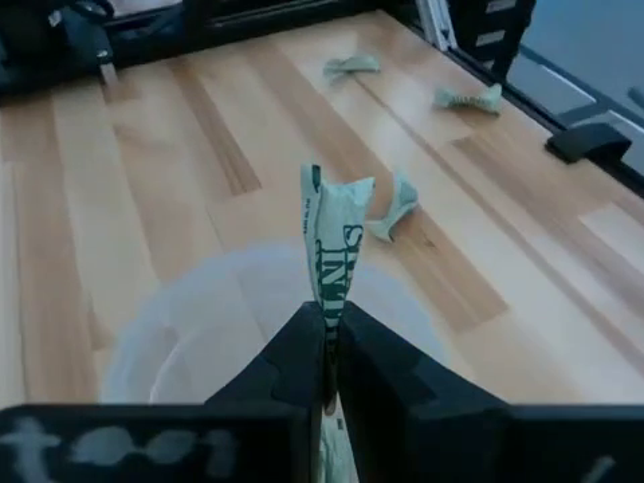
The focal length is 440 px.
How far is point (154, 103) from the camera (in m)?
0.38
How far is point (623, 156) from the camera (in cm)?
32.3
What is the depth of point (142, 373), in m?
0.14
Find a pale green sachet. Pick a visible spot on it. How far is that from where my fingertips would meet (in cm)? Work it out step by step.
Where the fingertips would meet: pixel (333, 321), depth ≈ 11.0 cm
Pale green sachet: pixel (448, 99), depth ≈ 36.7 cm
Ahead = object depth - fingertip depth = 36.7 - 11.0 = 25.7 cm
Right of the fingertips ≈ 12.2 cm
Down from the fingertips ≈ -14.3 cm
Total distance = √(ahead² + right² + down²) = √(25.7² + 12.2² + (-14.3)²) = 31.8 cm
